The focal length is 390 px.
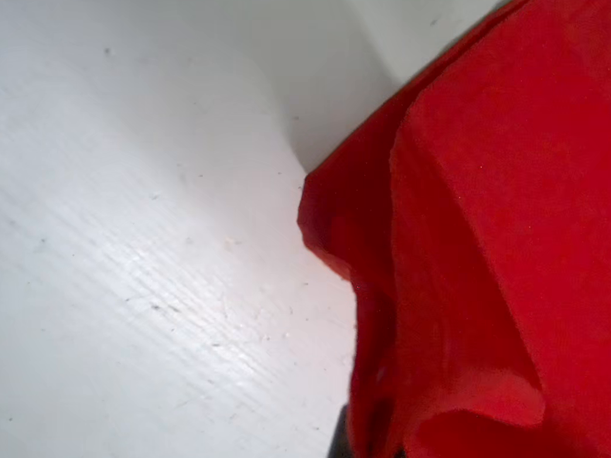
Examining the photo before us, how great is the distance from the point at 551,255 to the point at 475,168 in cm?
7.3

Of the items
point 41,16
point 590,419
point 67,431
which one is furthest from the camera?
point 590,419

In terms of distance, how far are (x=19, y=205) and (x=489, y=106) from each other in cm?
18.2

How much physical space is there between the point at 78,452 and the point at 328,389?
10.6 cm

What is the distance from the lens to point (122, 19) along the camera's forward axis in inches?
5.04

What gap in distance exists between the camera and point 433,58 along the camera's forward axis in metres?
0.155

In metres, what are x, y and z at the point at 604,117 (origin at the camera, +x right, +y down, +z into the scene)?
(0.155, -0.054, 0.181)

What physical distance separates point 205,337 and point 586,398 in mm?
241

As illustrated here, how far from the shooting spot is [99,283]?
6.23 inches

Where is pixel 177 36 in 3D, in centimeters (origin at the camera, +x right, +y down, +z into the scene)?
(-4.1, -6.0, 13.3)

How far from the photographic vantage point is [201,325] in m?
0.176

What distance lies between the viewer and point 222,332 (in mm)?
179

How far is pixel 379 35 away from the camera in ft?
0.481

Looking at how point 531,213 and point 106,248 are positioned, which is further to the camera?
point 531,213

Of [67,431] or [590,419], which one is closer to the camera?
[67,431]

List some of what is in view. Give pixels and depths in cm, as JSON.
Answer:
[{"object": "red shorts", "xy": [562, 216], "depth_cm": 19.5}]

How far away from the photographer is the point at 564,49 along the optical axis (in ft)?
0.541

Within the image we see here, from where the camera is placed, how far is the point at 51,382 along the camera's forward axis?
0.168 metres
